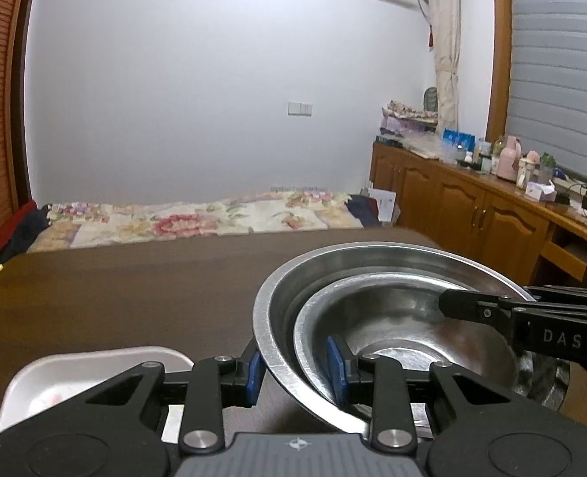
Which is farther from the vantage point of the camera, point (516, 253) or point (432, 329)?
point (516, 253)

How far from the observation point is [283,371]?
0.114 m

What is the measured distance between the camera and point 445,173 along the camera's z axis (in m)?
1.621

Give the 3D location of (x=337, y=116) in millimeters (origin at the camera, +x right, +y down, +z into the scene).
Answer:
(304, -869, 2207)

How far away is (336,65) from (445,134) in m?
0.871

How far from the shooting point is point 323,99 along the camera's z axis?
2136mm

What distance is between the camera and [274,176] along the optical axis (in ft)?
7.435

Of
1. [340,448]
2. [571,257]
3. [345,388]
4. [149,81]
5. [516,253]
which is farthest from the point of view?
[149,81]

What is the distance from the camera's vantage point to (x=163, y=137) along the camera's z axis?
1952 millimetres

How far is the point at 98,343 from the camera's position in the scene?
248 mm

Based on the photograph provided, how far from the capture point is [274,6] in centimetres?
179.0

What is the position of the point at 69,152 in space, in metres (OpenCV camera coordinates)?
(-1.498, -0.608, 1.779)

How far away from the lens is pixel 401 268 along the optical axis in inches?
8.46

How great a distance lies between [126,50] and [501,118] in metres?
2.356

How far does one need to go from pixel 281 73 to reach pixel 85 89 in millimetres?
1303

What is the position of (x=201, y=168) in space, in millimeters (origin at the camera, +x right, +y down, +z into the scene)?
(-611, -473, 2106)

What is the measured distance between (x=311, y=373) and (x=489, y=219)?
1485mm

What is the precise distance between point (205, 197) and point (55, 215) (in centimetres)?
114.6

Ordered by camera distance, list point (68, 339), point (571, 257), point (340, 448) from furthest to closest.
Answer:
point (571, 257), point (68, 339), point (340, 448)

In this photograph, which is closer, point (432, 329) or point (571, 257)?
point (432, 329)

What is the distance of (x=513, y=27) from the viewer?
138.1 centimetres

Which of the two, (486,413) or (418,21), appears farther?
(418,21)

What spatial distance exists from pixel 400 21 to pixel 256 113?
1.321 metres
